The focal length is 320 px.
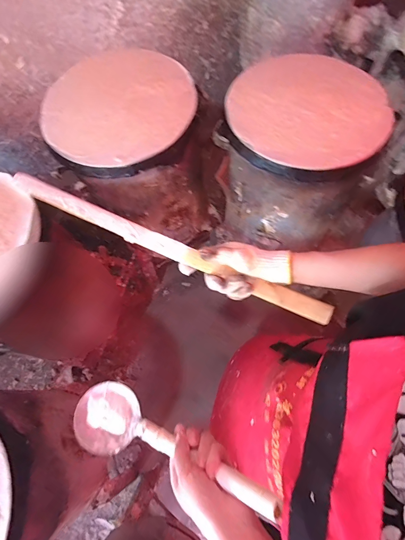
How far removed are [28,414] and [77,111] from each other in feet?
2.28

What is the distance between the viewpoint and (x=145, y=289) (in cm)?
147.9

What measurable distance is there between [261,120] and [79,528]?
149.7 cm

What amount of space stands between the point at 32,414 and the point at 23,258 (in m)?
0.35

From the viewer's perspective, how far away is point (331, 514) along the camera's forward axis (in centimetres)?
23.8

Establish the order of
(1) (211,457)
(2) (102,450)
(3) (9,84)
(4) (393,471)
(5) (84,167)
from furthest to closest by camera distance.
(3) (9,84), (5) (84,167), (2) (102,450), (1) (211,457), (4) (393,471)

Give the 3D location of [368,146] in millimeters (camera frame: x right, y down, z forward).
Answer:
(358, -266, 685)

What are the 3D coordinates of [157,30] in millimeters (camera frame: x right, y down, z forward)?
(-170, -908, 1200)

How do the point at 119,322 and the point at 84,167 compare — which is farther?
the point at 119,322

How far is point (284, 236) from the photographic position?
0.95m

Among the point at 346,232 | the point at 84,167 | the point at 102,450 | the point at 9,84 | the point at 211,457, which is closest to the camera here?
the point at 211,457

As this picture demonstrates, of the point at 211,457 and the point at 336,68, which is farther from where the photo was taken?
the point at 336,68

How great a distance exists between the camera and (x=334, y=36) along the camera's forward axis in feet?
3.40

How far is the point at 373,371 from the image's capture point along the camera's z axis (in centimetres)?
27.3

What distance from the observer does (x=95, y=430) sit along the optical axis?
48.5 centimetres

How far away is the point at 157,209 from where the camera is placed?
0.92 meters

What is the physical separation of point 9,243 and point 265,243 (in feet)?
2.27

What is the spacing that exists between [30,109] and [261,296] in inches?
52.37

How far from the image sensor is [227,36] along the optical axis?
133.0 cm

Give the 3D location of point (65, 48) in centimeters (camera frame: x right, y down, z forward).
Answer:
(-49.3, -79.7, 113.8)

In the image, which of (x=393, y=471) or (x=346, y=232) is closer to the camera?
(x=393, y=471)

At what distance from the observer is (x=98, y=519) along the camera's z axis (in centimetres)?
118.1

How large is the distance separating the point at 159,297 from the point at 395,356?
4.113ft
